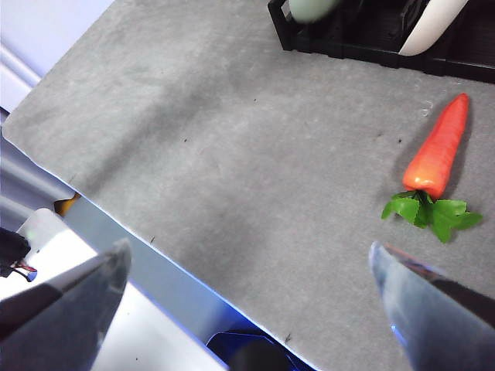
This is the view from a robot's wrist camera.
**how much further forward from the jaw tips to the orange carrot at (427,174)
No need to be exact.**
Approximately 20 cm.

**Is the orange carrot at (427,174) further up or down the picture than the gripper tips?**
Up.

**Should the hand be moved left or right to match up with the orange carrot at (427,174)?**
Right.

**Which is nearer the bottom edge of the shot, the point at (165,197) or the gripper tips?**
The gripper tips.

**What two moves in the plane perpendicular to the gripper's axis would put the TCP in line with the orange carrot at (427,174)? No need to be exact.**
17 cm right, 4 cm down.

